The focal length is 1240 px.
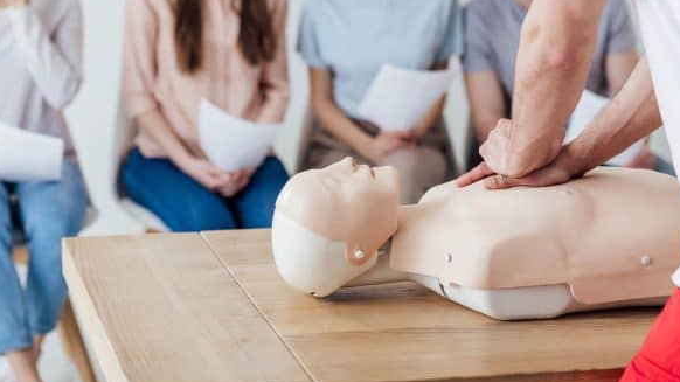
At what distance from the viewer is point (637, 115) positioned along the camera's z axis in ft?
5.27

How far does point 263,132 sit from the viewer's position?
3.15m

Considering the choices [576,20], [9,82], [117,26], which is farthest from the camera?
[117,26]

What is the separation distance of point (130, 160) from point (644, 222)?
200cm

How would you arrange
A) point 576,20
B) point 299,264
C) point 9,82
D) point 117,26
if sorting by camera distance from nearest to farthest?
point 576,20 → point 299,264 → point 9,82 → point 117,26

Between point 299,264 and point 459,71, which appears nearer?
point 299,264

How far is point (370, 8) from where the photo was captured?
354cm

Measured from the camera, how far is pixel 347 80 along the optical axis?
11.5 ft

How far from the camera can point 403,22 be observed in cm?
354

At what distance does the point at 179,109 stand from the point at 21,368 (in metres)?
0.86

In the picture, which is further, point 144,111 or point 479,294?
point 144,111

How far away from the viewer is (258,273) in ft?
5.46

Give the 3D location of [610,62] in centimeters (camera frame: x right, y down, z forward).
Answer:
(76, -36, 344)

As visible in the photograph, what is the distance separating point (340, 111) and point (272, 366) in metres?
2.20

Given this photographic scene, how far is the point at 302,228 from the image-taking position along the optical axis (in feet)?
4.93

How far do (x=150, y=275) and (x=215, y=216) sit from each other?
1.47m

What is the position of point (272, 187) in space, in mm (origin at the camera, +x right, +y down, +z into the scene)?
(-176, -9, 3241)

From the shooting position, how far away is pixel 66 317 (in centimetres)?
307

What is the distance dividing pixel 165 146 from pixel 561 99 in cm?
201

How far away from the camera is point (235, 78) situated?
3391mm

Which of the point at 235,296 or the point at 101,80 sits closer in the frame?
the point at 235,296

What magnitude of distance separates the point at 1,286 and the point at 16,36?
702mm

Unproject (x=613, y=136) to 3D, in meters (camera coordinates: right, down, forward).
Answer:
(0.36, -0.07, 1.61)
